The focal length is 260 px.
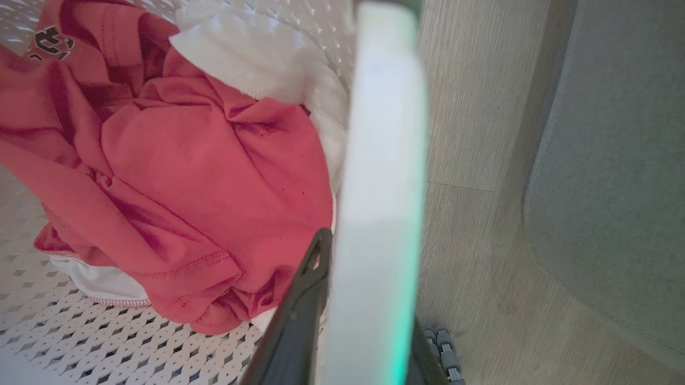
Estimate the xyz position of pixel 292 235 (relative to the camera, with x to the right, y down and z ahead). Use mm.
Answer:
(-34, 31, 183)

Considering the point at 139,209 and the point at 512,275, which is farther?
the point at 512,275

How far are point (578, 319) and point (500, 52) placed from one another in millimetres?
433

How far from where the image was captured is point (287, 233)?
0.602 feet

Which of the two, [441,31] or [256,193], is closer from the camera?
[256,193]

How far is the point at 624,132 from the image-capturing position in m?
0.167

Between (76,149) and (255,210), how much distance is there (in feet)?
0.410

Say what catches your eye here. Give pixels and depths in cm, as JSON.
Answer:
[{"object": "red garment", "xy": [213, 177], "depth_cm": 17.2}]

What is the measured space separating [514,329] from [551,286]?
3.64 inches

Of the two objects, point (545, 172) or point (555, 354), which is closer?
point (545, 172)

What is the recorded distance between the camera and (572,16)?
236mm

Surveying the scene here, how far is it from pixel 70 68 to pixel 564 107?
0.384 metres

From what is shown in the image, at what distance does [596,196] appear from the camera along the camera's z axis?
18.0 cm

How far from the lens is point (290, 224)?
18.1 centimetres

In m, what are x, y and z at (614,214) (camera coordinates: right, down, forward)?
(0.177, 0.015, 0.166)

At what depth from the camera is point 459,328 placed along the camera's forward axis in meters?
0.437

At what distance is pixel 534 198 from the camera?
0.245 metres

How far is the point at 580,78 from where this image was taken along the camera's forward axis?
216 mm
